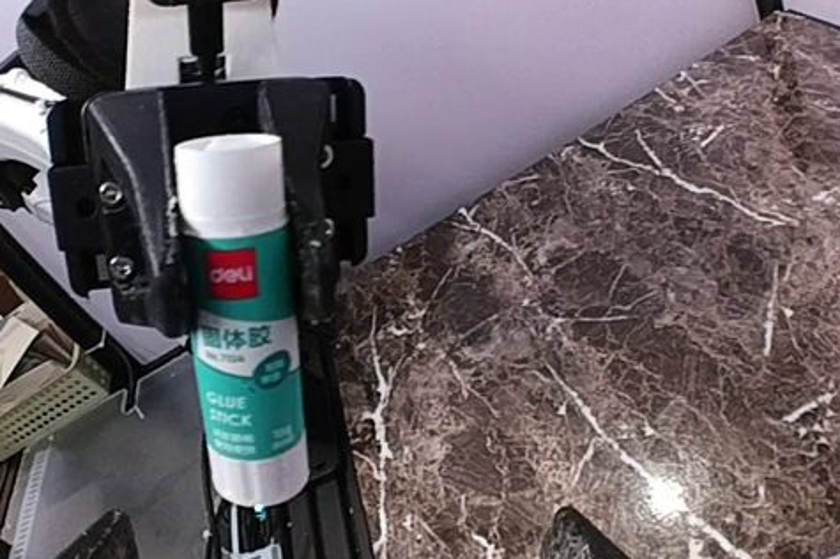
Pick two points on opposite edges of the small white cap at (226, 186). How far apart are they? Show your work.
True span ~ 2.0 cm
Endpoints: (177, 190), (281, 182)
Apparent span = sqrt((281 - 177)**2 + (190 - 182)**2) = 104 px
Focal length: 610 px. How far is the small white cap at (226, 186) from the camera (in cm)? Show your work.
Distance = focal length * true span / apparent span = 610 * 2.0 / 104 = 11.7 cm
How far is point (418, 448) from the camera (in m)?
0.466
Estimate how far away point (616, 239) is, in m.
0.511
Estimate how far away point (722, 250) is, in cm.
43.0
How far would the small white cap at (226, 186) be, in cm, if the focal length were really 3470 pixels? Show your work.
Distance = focal length * true span / apparent span = 3470 * 2.0 / 104 = 66.7 cm
